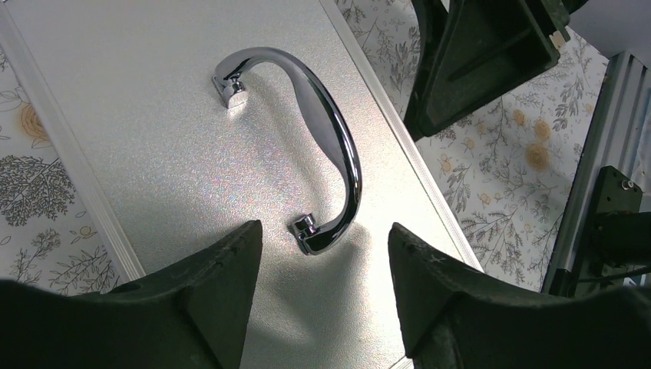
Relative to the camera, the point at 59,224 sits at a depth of 265 mm.
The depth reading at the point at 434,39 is 239 mm.
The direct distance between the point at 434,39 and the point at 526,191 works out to 268 mm.
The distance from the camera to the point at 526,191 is 411 mm.
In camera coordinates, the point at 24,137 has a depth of 270 mm.
